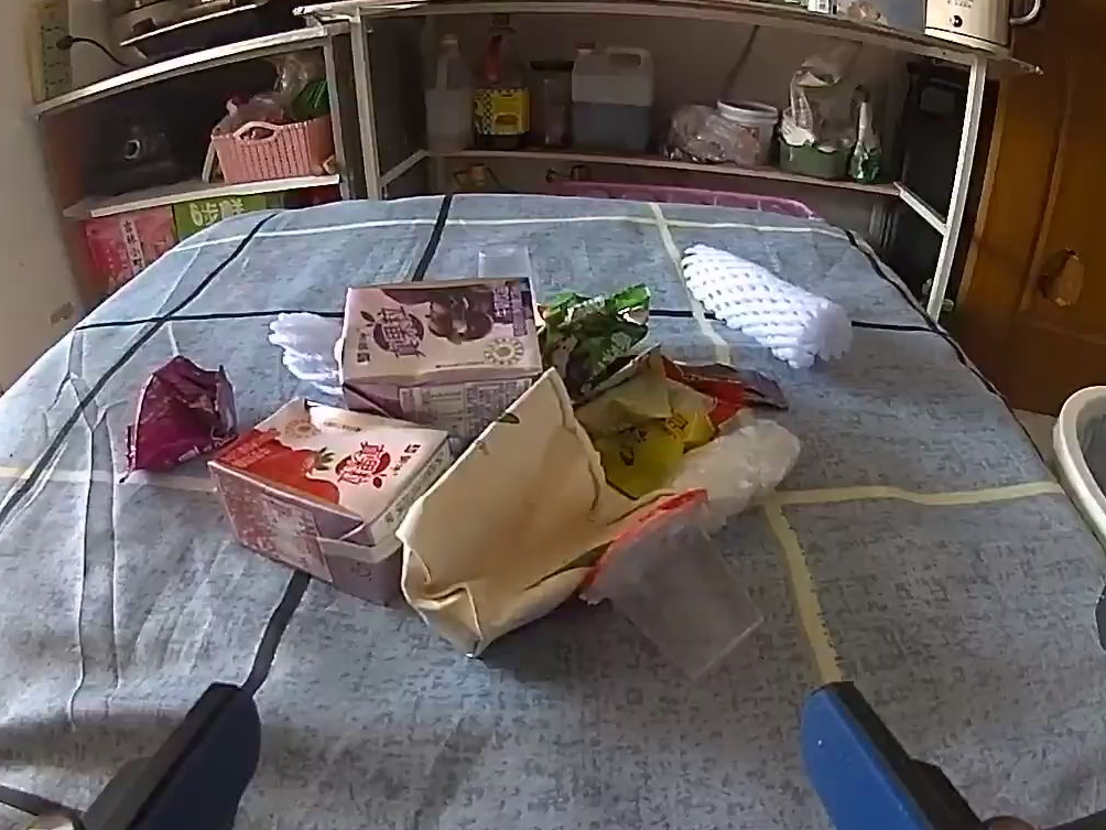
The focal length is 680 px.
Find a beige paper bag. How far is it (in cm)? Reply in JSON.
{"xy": [502, 540], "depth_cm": 19.1}
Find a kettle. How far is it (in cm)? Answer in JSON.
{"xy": [974, 3], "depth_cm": 64.3}
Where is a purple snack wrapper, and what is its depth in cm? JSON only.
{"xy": [184, 421], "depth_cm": 26.3}
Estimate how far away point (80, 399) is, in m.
0.312
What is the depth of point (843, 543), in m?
0.227
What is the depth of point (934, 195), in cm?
105.1
